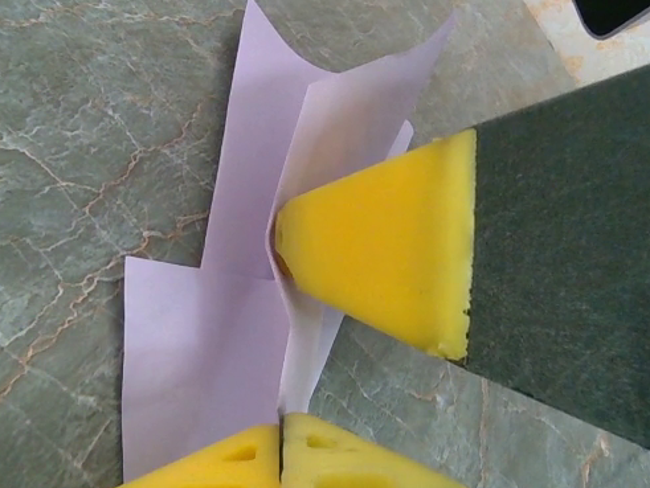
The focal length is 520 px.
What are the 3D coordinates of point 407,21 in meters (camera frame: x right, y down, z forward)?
(0.042, -0.116, 0.276)

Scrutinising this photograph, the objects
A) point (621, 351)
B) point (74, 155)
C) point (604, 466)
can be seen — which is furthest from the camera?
point (604, 466)

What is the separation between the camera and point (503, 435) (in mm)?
175

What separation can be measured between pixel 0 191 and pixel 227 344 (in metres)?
0.055

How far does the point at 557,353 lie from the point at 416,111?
0.180 metres

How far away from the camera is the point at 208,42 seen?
0.157 meters

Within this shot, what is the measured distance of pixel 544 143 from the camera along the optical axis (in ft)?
0.238

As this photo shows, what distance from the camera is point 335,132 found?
0.128m

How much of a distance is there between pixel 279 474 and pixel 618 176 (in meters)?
0.058

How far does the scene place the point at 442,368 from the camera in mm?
168

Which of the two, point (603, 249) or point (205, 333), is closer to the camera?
point (603, 249)

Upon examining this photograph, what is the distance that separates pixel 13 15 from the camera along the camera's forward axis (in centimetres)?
11.3

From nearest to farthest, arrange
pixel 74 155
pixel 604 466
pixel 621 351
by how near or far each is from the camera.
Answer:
pixel 621 351 < pixel 74 155 < pixel 604 466

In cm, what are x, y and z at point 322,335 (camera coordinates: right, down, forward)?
(-0.1, 2.4, 13.4)

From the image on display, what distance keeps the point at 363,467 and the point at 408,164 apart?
45mm

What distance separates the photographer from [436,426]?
0.153m

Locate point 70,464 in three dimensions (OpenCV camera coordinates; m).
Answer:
(-0.043, 0.037, 0.084)

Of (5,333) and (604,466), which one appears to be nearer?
(5,333)

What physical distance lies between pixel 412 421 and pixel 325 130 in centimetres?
8.3

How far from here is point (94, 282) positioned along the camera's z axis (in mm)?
100

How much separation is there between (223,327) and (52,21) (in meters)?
0.084

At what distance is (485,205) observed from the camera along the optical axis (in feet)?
0.252

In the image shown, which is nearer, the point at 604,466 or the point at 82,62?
the point at 82,62
